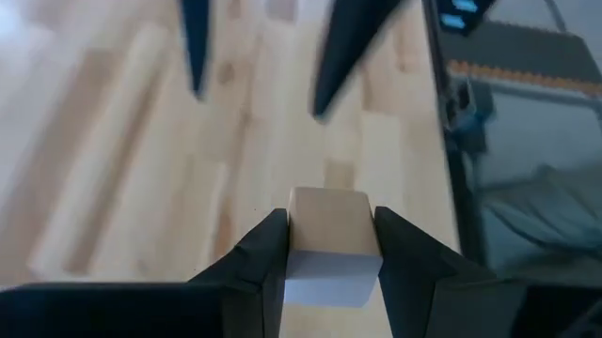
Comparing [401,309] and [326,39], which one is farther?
[326,39]

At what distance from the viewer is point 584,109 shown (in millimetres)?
1653

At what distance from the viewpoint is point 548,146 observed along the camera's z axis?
1.489 meters

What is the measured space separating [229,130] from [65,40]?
213 mm

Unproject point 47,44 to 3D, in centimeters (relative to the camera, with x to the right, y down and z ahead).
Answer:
(-27.6, -13.7, 32.6)

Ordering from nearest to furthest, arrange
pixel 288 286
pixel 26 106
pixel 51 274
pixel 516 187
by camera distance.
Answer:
1. pixel 288 286
2. pixel 51 274
3. pixel 26 106
4. pixel 516 187

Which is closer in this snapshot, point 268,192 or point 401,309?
point 401,309

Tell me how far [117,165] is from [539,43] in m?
2.383

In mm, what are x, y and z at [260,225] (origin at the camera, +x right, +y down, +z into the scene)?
(-12, 16, 89)

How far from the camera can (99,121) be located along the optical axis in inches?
11.63

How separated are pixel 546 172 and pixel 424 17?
448 millimetres

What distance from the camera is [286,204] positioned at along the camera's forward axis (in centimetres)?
28.6

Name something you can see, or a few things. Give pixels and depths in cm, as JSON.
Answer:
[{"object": "tan block", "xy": [326, 246], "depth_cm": 9.2}]

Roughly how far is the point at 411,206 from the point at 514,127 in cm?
156.4

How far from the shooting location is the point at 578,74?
5.792ft

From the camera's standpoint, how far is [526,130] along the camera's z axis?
151.8cm

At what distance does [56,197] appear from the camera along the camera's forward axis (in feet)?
0.847

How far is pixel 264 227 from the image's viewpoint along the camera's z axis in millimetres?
87
